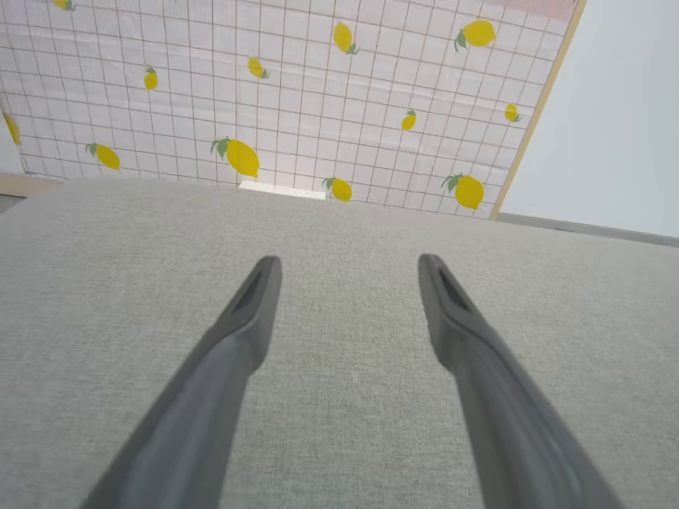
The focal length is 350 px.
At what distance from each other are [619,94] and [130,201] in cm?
120.2

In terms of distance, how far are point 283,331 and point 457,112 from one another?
762 millimetres

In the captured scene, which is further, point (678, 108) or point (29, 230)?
point (678, 108)

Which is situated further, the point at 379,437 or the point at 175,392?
the point at 379,437

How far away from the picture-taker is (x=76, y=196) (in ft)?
1.057

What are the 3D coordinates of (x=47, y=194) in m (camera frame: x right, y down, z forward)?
(-0.291, -0.060, 0.331)

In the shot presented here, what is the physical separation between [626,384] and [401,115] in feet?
2.340

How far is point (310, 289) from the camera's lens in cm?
24.1

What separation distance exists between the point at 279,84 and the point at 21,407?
751mm

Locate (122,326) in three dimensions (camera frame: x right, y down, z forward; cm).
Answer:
(-12.4, 4.1, 19.5)

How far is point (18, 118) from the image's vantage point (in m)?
0.780

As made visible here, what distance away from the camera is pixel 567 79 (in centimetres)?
88.8

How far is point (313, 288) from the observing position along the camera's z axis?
24.1 centimetres

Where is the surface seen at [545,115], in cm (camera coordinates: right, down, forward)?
(57.7, -38.9, 94.1)

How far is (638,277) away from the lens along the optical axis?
0.326 m

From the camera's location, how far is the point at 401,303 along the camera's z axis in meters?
0.241

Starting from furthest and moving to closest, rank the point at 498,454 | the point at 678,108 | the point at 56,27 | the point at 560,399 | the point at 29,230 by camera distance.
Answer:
the point at 678,108 → the point at 56,27 → the point at 29,230 → the point at 560,399 → the point at 498,454

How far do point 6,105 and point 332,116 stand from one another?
778 mm

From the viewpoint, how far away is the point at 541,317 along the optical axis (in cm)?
25.0

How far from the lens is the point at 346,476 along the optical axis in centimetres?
14.8

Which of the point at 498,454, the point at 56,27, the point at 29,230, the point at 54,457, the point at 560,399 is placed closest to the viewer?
the point at 498,454

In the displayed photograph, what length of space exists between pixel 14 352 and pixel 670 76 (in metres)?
1.393

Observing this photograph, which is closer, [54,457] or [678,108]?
[54,457]
